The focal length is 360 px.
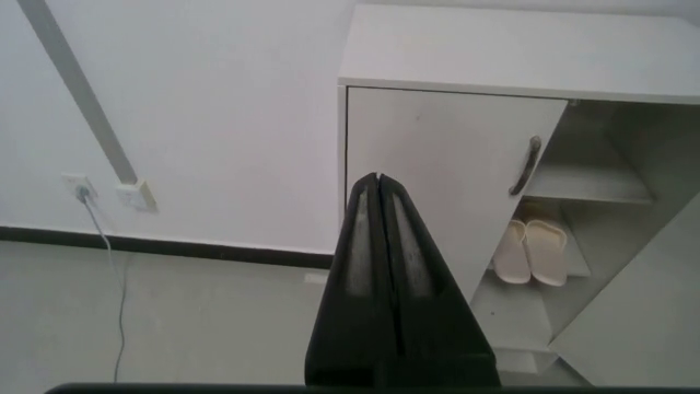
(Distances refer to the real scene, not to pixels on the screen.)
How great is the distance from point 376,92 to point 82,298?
3.299ft

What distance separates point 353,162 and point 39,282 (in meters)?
1.05

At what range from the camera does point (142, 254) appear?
1022 millimetres

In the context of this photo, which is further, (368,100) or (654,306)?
(654,306)

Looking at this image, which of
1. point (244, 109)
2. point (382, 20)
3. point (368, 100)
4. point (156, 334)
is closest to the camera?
point (368, 100)

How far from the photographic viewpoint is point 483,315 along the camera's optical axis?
777 mm

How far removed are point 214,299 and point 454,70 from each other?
2.735ft

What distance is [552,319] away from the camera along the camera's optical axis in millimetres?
742

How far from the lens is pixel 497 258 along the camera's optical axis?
64.4 centimetres

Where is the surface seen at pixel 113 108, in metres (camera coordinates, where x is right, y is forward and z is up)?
(-0.462, 0.701, 0.183)

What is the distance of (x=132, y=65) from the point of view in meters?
0.63

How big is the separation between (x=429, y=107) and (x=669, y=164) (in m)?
0.38

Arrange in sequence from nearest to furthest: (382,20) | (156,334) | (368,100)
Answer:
(368,100), (382,20), (156,334)

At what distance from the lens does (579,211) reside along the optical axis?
0.68m

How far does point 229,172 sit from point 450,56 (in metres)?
0.56

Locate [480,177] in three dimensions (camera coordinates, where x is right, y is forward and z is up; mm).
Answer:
(159, 422, 28)

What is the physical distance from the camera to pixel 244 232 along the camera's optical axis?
0.93m

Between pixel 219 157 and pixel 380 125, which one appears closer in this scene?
pixel 380 125

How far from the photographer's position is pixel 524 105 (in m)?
0.35

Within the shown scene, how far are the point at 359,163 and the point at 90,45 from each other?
1.805 ft

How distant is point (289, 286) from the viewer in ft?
3.15

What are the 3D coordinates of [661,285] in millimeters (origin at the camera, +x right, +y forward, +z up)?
(449, 502, -119)

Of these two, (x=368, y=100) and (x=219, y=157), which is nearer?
(x=368, y=100)
